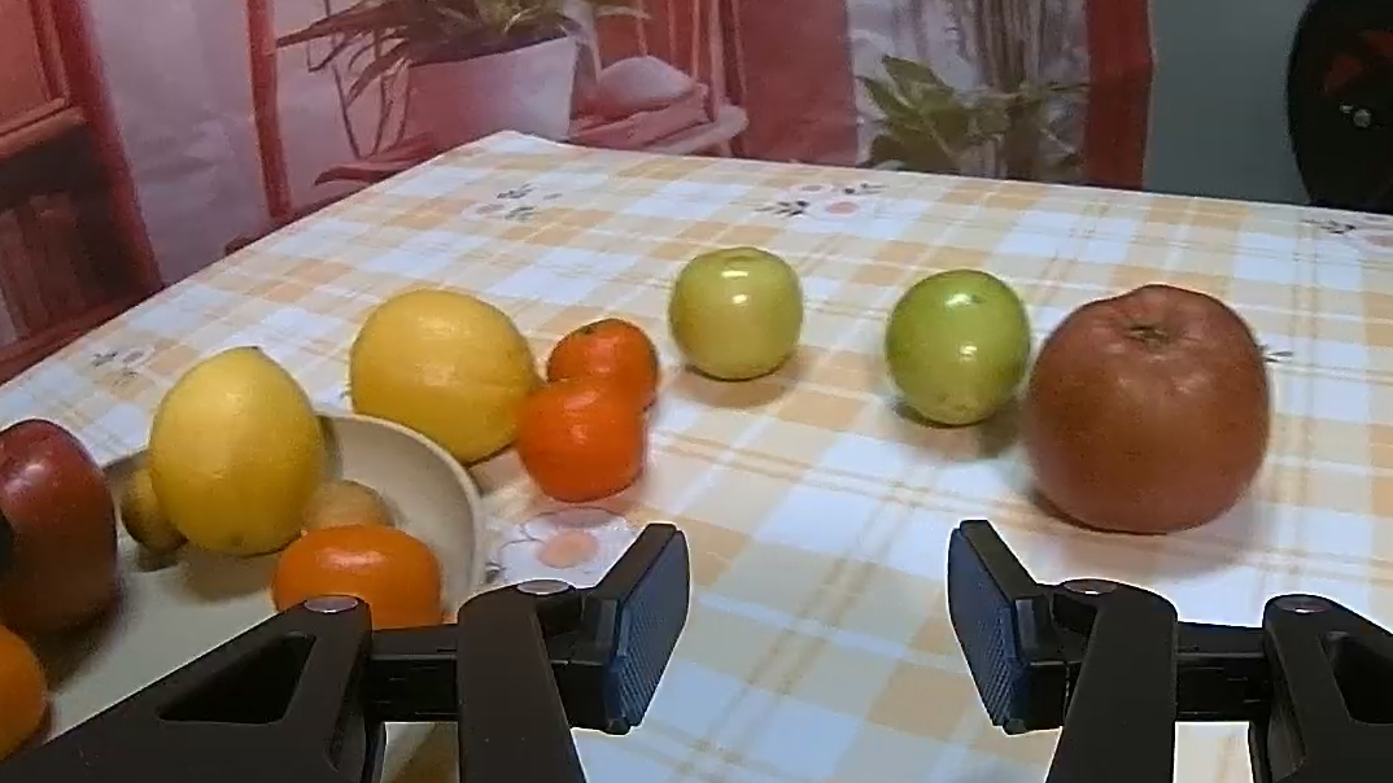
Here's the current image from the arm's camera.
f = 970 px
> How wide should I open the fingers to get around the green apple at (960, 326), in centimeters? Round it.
4
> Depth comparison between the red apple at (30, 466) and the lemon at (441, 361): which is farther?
lemon
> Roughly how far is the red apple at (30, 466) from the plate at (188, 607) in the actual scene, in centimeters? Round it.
6
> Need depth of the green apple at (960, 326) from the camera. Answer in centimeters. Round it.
28
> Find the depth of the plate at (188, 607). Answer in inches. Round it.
9
